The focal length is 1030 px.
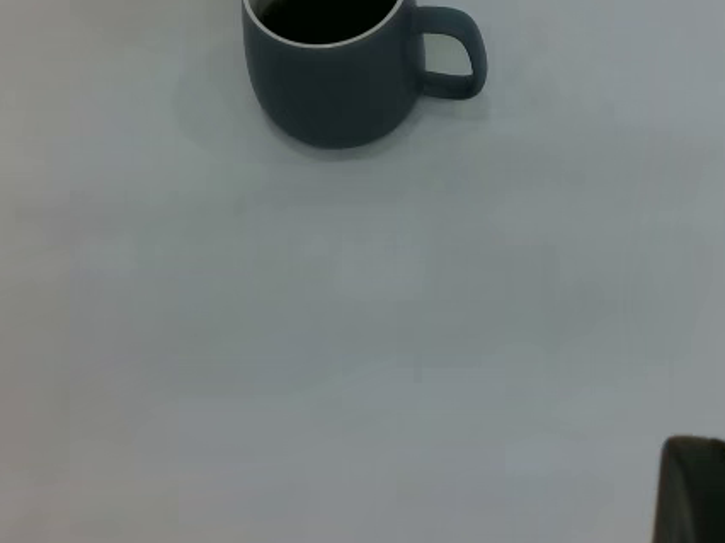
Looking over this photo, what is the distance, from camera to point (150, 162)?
0.560 m

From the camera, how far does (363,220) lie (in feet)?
1.781

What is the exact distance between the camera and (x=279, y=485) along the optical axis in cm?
48.0

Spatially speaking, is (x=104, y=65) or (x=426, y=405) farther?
(x=104, y=65)

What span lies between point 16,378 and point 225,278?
0.359 ft

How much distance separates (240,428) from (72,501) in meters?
0.081

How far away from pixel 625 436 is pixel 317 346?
153 mm

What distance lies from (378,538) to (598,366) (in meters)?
0.134

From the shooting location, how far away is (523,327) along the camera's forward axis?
51.4cm

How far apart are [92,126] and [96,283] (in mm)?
97

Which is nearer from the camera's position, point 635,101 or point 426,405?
point 426,405

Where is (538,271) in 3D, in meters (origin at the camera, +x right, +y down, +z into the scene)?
(0.090, 0.000, 0.528)

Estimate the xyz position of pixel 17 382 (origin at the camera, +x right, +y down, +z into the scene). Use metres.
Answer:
(-0.164, 0.053, 0.505)

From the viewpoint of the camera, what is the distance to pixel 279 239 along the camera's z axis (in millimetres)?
538

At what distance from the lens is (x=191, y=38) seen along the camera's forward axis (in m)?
0.599

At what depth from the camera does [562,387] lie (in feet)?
1.639

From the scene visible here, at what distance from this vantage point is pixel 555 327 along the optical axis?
0.514 m

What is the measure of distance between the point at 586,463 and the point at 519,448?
0.031 meters

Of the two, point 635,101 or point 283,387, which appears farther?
point 635,101

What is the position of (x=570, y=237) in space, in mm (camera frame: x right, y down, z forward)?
(109, -18, 537)

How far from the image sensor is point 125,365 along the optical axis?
0.508m
